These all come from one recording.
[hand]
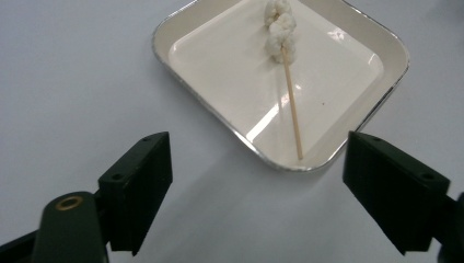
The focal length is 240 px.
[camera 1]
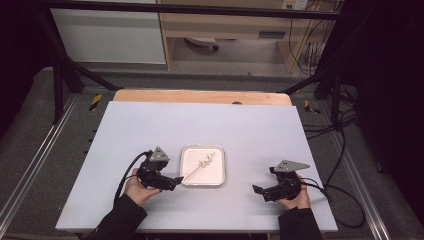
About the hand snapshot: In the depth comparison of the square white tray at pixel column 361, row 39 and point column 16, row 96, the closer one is point column 16, row 96.
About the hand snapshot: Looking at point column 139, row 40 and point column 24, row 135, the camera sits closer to point column 24, row 135.
